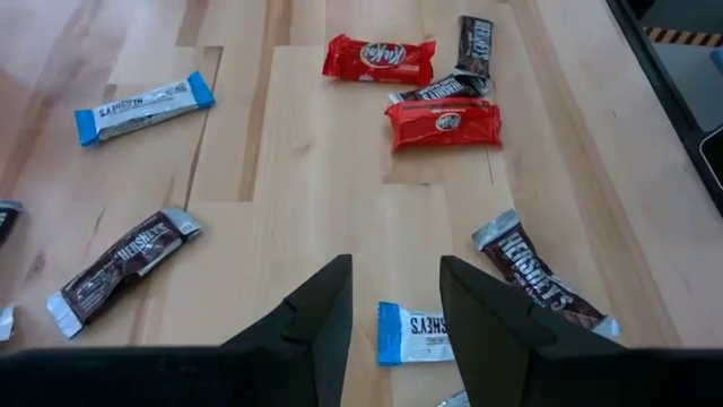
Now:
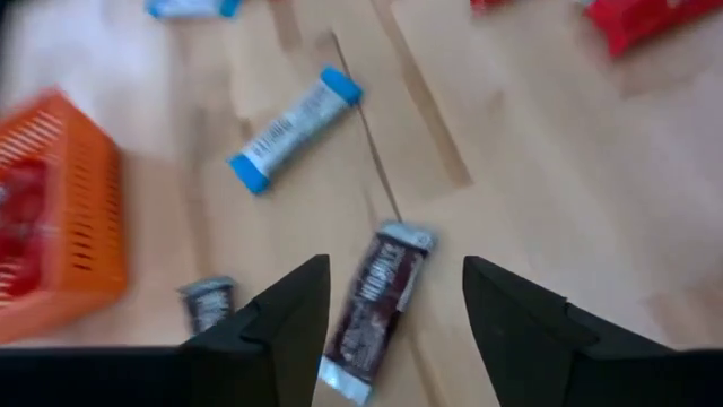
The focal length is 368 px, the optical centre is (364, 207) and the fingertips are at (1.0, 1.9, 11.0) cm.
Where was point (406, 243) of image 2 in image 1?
[174, 227]
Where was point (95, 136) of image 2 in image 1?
out of view
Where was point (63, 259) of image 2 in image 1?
out of view
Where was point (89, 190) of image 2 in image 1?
out of view
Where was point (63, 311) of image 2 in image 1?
out of view
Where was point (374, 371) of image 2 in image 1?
[94, 314]
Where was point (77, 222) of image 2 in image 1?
out of view
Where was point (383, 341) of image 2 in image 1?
[110, 293]
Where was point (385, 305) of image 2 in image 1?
[128, 266]
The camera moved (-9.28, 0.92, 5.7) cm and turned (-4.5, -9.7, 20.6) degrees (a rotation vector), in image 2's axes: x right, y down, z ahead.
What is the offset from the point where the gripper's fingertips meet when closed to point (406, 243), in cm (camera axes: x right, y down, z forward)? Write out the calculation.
Match in image 1: (174, 227)
Lens distortion: small
Without the rotation = (174, 227) rotated by (4.5, 9.7, -20.6) degrees = (260, 248)
Disparity in x = 260 - 406 = -146 px
Pixels from centre = 260 - 364 = -104 px
Depth = (focal length × move right - pixels from centre × move ahead) / disparity = (368 × (-9.28) - (-104) × 5.7) / (-146) = (-3415.04 - (-592.8)) / (-146) = -2822.24 / (-146) = 19.3 cm
Right of the camera = (x - centre x) × depth / focal length = (406 - 364) × 19.3 / 368 = 2.2 cm
Down from the camera = (y - centre y) × depth / focal length = (243 - 207) × 19.3 / 368 = 1.9 cm
From the fingertips = (right, down, depth) - fingertips = (2.2, 1.9, 19.3) - (1.0, 1.9, 11.0) = (1.2, 0.0, 8.3) cm
Would closing now pinch that exact spot? no
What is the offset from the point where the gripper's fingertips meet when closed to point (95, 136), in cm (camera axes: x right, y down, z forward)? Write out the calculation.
Match in image 1: out of view, so can't triangulate
Estimated depth ≈ 26.1 cm
Right of the camera ≈ -19.4 cm
Down from the camera ≈ -5.1 cm
From the fingertips = (right, down, depth) - fingertips = (-19.4, -5.1, 26.1) - (1.0, 1.9, 11.0) = (-20.4, -7.0, 15.1) cm
Would closing now pinch that exact spot? no
